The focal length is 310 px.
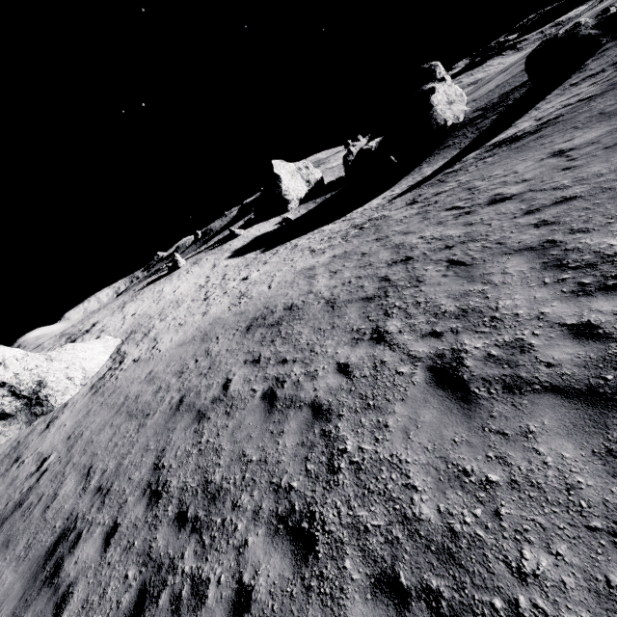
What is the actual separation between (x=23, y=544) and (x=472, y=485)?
1060 centimetres

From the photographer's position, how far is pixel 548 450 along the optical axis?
3.41 meters

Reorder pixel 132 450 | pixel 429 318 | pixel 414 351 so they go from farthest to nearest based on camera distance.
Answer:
pixel 132 450 → pixel 429 318 → pixel 414 351

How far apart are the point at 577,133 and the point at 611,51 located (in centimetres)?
1797

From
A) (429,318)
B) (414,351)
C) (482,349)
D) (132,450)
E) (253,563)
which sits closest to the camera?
(253,563)

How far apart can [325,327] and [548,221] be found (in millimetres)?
6036

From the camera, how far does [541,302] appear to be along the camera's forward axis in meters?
5.24

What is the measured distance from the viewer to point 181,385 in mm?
11039

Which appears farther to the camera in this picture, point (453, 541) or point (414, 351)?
point (414, 351)

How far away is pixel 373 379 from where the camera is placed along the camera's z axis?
5.94 metres

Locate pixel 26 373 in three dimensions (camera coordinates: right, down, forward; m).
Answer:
(-13.80, 3.18, 15.09)

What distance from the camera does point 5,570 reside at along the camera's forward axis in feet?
23.6

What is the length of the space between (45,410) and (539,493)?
19978 millimetres

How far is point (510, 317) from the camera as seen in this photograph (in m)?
5.35

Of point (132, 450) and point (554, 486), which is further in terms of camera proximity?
point (132, 450)

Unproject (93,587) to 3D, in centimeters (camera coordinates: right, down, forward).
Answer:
(-373, 486, 537)

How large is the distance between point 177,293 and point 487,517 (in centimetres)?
2836

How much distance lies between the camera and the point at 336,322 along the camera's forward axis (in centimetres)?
895

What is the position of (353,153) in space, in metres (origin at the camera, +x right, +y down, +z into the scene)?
(7.08, -24.45, 48.75)

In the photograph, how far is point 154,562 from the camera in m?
5.13

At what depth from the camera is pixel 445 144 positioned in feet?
108

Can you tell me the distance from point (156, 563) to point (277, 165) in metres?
48.0

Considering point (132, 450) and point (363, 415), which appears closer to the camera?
point (363, 415)
